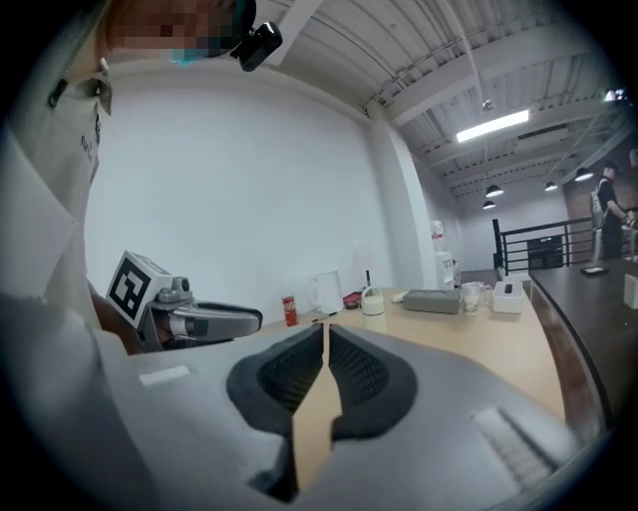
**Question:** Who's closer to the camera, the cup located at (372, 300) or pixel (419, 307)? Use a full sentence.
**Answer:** Of the two, the cup located at (372, 300) and pixel (419, 307), the one nearest the camera is the cup located at (372, 300).

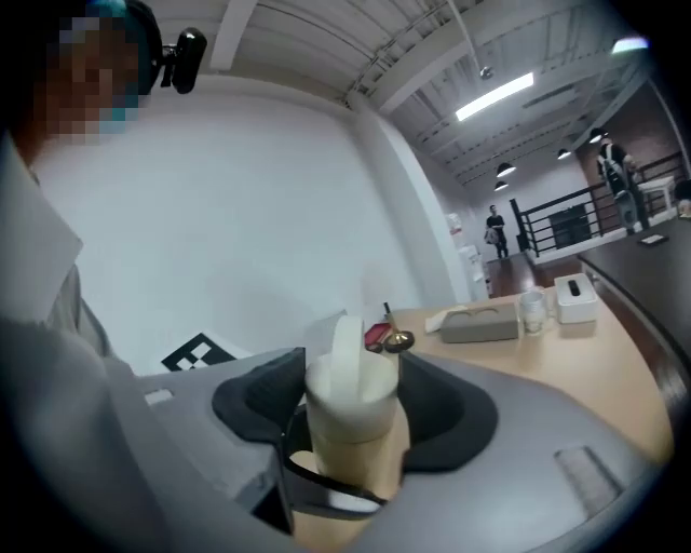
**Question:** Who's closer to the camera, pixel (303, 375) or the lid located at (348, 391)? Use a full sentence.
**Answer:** Of the two, pixel (303, 375) and the lid located at (348, 391), the one nearest the camera is the lid located at (348, 391).

